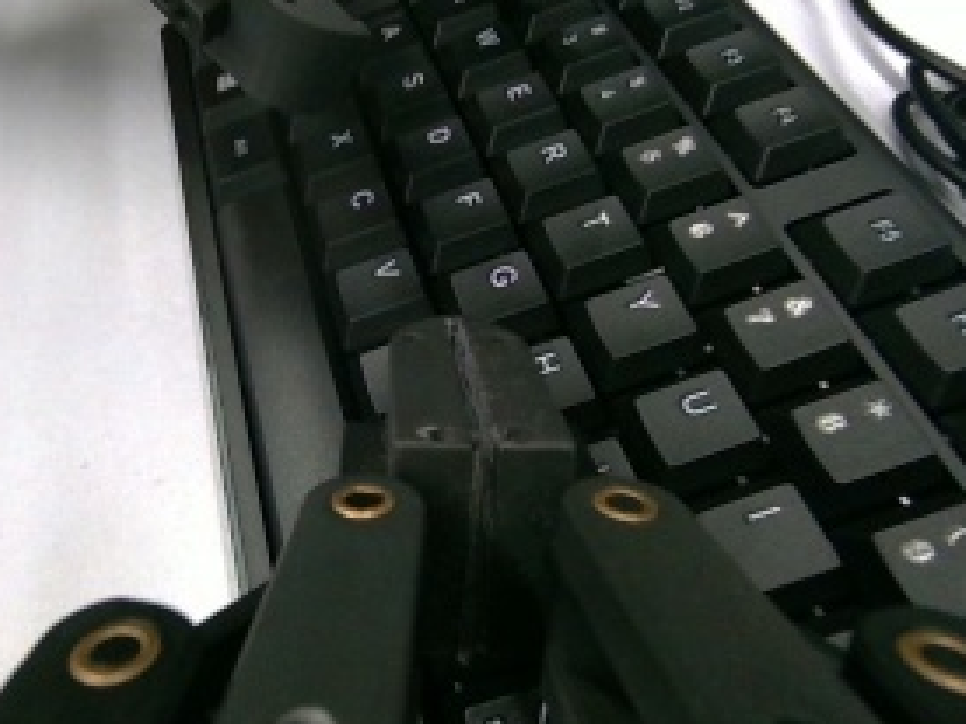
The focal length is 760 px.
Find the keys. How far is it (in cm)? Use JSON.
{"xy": [610, 232], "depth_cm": 13.3}
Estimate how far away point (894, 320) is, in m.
0.113
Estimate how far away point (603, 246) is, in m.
0.132
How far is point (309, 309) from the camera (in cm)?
14.1
